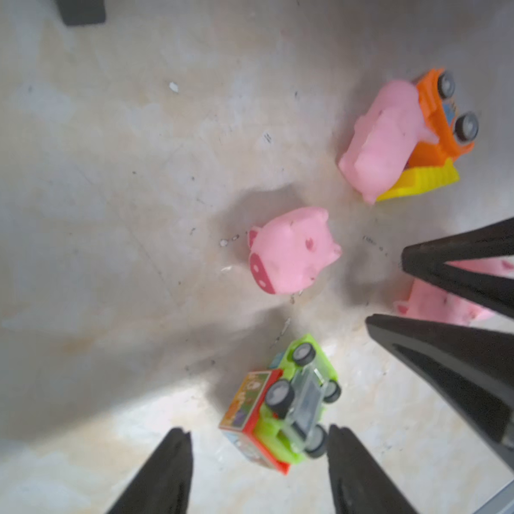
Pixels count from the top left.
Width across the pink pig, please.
3.9 centimetres
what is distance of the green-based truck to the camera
10.7 centimetres
